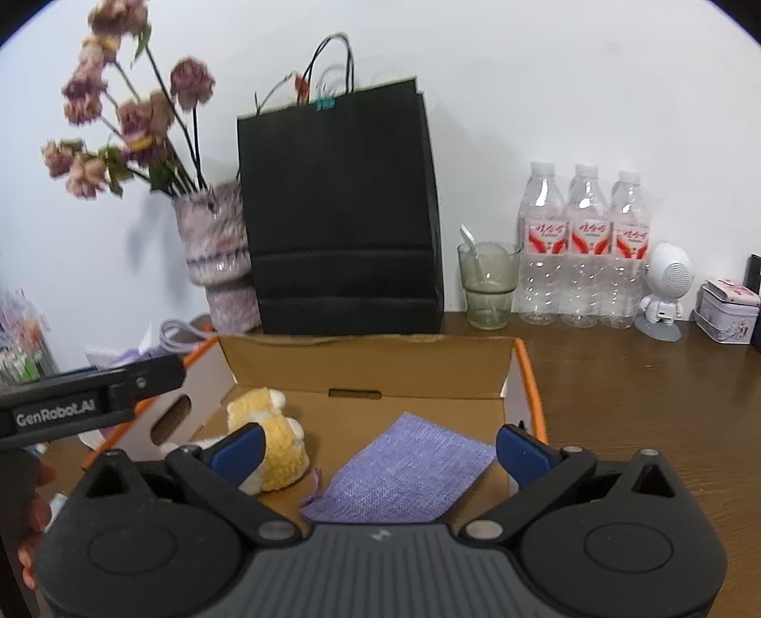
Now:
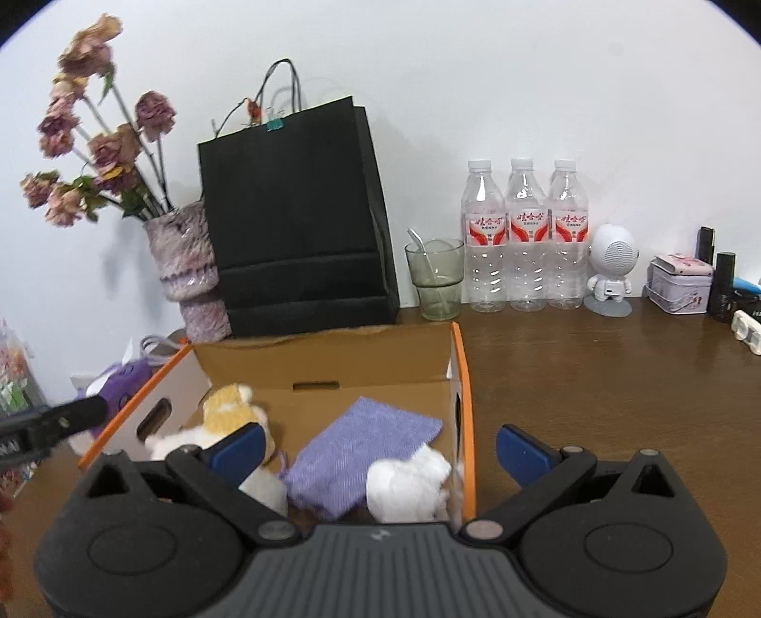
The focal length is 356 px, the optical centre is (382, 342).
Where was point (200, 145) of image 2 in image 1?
[240, 120]
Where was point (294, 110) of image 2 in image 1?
[347, 90]
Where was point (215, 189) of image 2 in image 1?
[253, 169]
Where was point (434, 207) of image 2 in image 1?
[490, 207]
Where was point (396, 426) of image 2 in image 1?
[446, 450]
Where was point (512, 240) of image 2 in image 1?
[570, 251]
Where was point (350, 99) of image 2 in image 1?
[412, 82]
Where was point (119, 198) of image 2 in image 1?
[147, 172]
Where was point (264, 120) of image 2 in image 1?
[312, 99]
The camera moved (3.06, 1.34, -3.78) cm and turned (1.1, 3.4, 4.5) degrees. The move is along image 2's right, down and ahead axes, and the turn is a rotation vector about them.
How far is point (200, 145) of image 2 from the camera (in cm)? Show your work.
Match in image 1: (240, 120)
Lens distortion: too large to triangulate
Depth ≈ 40.8 cm
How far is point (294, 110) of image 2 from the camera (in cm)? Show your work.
Match in image 1: (347, 90)
Lens distortion: too large to triangulate
Depth ≈ 45.4 cm
